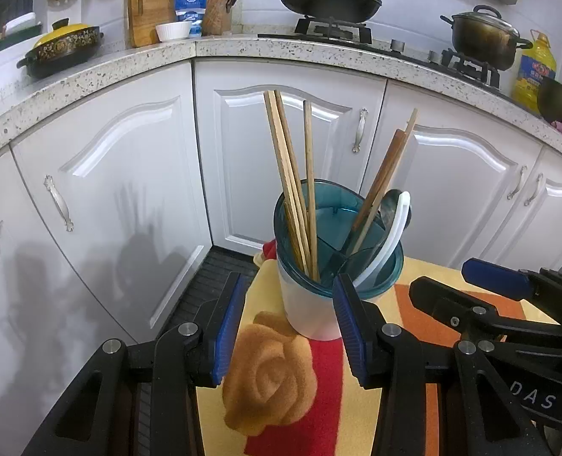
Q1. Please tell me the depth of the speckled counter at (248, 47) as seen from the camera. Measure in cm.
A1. The depth is 44.8 cm.

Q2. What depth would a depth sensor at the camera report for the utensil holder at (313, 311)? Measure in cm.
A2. Roughly 22.1 cm.

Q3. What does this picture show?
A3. A black gripper with blue fingertips reaches towards a teal and white container of sticks and utensils on a colourful cloth, with white kitchen cabinets and a stove behind it.

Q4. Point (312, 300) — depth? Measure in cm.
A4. That's 20.6 cm.

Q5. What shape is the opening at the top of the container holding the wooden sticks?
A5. Round

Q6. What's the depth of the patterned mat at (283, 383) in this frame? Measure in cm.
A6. Depth: 23.7 cm.

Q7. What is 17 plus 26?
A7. 43

